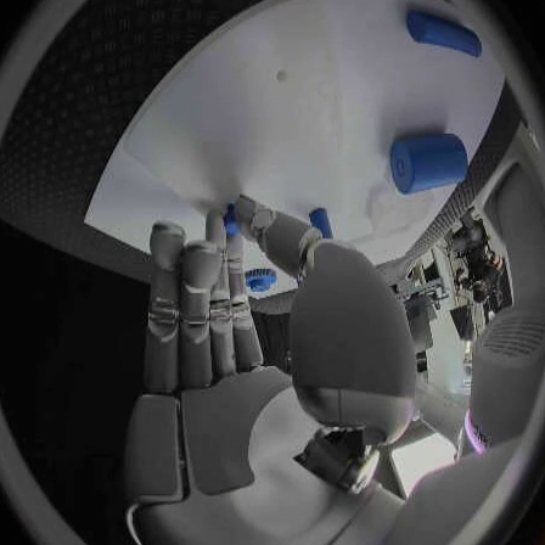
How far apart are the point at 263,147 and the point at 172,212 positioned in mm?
87

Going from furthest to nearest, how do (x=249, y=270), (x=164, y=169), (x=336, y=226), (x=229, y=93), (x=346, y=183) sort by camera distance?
(x=249, y=270), (x=336, y=226), (x=346, y=183), (x=164, y=169), (x=229, y=93)

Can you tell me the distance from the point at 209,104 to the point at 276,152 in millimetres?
47

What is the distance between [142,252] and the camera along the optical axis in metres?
0.17

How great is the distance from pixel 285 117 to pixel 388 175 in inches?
4.06

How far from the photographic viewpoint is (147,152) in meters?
0.07

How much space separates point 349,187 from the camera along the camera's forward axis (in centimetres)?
12.7

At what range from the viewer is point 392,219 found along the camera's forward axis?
16.8 centimetres

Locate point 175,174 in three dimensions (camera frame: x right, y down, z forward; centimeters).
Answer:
(-6.1, -5.0, 8.6)

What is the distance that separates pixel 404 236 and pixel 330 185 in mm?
196

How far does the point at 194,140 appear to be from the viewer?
0.236 ft

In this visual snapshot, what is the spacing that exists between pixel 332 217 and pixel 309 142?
3.32 inches

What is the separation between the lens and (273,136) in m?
0.08

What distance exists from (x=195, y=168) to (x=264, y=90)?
0.06 metres

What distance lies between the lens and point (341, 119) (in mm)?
76

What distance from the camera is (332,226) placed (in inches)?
6.95

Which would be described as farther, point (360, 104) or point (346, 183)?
point (346, 183)

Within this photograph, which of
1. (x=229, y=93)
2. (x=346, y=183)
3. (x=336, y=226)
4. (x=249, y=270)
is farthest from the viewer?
(x=249, y=270)

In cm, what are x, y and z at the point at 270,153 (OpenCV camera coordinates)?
(-0.1, -5.9, 9.2)

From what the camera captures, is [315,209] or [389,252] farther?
[389,252]

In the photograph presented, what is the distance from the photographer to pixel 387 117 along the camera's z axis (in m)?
0.07

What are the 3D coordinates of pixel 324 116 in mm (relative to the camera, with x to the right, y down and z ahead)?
(30, -71, 75)

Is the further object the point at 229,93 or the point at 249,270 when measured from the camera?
the point at 249,270
